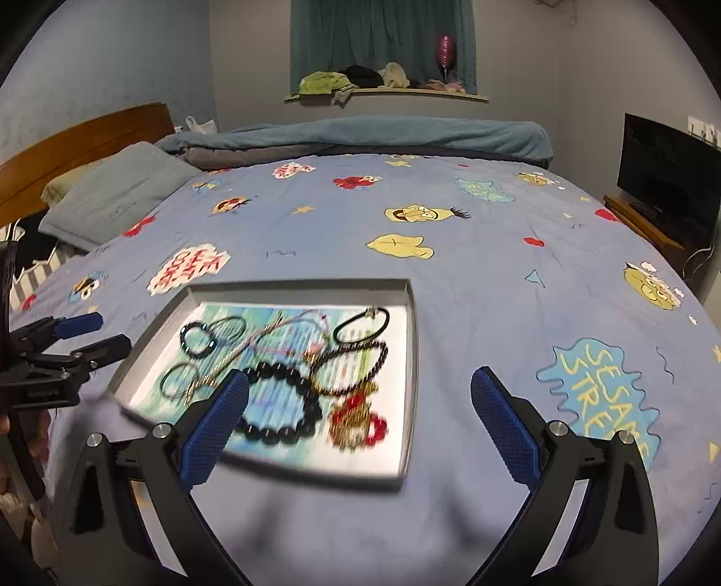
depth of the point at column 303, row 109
184.1 centimetres
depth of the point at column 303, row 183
72.6 centimetres
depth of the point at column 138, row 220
64.6 centimetres
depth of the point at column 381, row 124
96.4 centimetres
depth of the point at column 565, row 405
17.4 centimetres
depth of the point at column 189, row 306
32.6 centimetres
